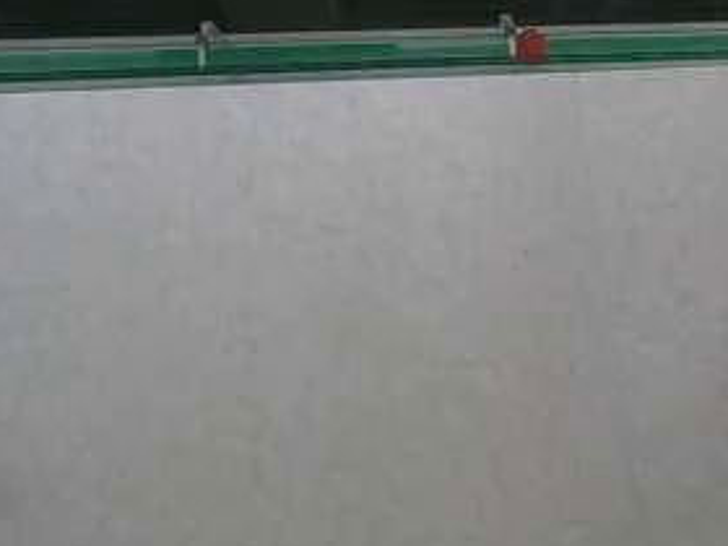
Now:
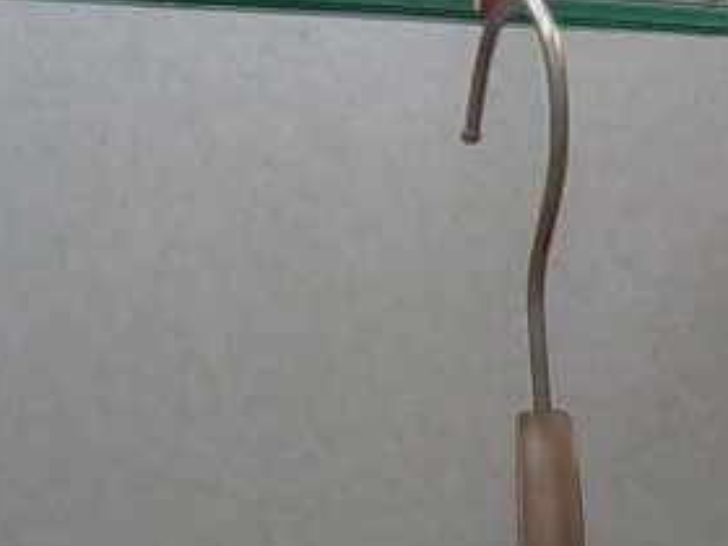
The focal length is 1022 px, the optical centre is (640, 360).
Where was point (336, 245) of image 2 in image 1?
[397, 305]
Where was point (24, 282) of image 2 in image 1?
[97, 365]
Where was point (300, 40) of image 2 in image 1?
[347, 104]
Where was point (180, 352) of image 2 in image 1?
[252, 423]
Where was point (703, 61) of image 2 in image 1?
out of view
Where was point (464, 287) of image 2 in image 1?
[526, 336]
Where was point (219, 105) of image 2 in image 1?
[273, 175]
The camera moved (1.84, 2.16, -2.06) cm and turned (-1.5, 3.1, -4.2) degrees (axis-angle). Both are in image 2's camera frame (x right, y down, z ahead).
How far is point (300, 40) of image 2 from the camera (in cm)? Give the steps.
In image 1: (347, 104)
Lens distortion: small
Without the rotation = (347, 104) rotated by (1.5, -3.1, 4.2) degrees = (305, 47)
Shift in y = 47 - 40 = 7 px, too small to triangulate
Depth ~ 162.0 cm
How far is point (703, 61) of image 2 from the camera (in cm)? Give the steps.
In image 1: out of view, so can't triangulate
Depth ~ 180.2 cm
